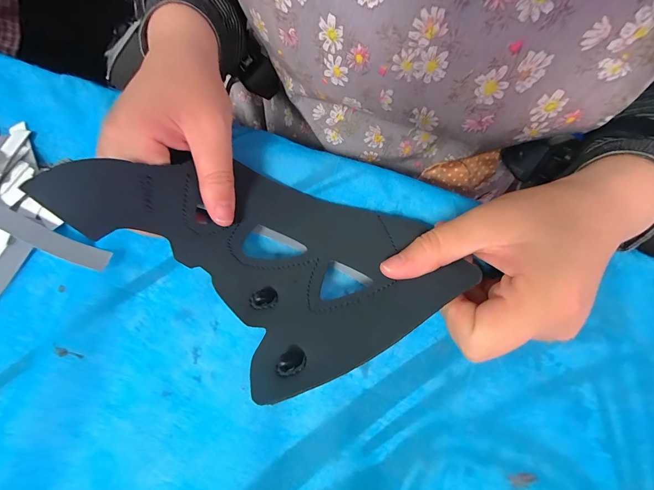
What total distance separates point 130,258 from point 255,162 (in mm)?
106

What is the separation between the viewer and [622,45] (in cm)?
15.9

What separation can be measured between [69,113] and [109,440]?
0.240m

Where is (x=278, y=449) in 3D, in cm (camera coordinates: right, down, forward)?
(-2.7, 11.5, 17.4)

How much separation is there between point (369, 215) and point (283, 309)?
0.084 meters

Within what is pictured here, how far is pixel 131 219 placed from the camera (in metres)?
0.166

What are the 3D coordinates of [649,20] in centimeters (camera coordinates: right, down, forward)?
(15.5, -10.8, 14.9)

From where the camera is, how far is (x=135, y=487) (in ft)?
0.555

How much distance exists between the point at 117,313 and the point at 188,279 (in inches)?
1.84

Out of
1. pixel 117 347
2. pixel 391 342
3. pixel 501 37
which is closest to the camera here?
pixel 391 342

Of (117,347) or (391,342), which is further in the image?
(117,347)

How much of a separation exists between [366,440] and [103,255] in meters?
0.196

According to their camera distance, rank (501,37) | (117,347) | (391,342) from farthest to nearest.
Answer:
(117,347), (501,37), (391,342)

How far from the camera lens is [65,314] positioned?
0.188m

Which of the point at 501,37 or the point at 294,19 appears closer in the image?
the point at 501,37

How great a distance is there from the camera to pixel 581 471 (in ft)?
0.559

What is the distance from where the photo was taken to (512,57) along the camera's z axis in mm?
169

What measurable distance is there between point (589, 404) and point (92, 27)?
120.6 centimetres

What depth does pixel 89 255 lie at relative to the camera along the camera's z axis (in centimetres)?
19.7

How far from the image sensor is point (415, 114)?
0.217 metres

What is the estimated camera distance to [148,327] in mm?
196

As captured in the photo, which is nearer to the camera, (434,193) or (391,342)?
(391,342)

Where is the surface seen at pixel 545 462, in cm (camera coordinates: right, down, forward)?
(12.0, 11.9, 17.0)
